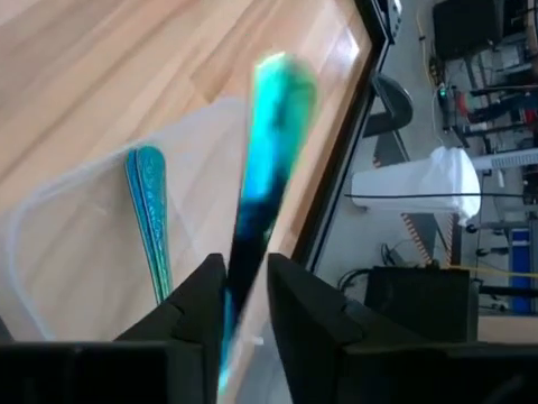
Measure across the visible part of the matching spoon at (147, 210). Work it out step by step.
Actual size ~ 7.6 cm
Edges: (144, 146), (150, 274)
Size in pixels = sqrt((150 - 144)**2 + (274 - 146)**2) = 128 px
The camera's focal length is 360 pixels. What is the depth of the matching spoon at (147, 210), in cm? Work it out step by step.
Depth = focal length * actual size / size in pixels = 360 * 7.6 / 128 = 21.4 cm
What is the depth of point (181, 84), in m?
0.26
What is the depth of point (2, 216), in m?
0.17
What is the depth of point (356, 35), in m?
0.49
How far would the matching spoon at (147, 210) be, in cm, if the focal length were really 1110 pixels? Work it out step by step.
Depth = focal length * actual size / size in pixels = 1110 * 7.6 / 128 = 65.9 cm
